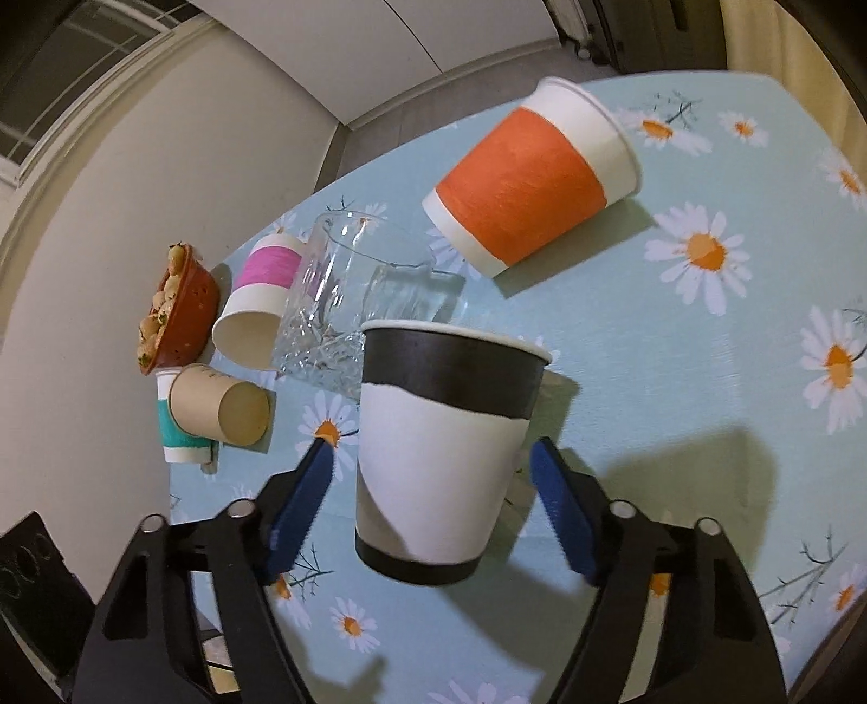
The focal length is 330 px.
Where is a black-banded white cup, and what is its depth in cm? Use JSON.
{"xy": [447, 394], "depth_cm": 9.7}
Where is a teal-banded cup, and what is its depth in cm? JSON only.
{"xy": [182, 448], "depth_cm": 25.0}
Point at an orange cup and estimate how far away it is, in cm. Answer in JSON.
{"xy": [558, 160], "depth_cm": 10.7}
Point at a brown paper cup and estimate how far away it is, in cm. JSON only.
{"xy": [212, 404], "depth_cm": 20.7}
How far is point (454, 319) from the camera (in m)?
0.18
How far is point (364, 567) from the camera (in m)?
0.17
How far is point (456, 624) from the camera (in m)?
0.13
